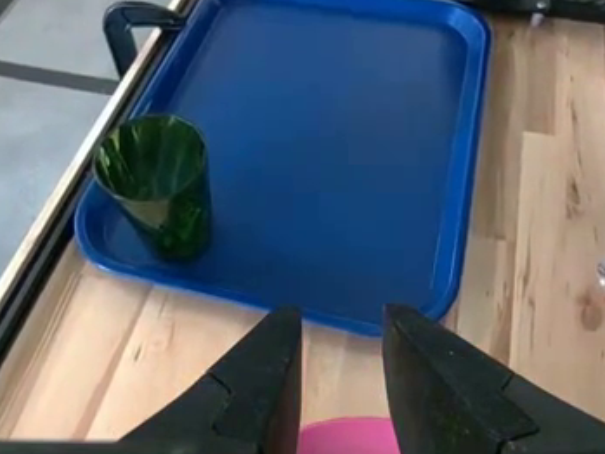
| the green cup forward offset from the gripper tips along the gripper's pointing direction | 0.37m. |
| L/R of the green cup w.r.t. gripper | Left. |
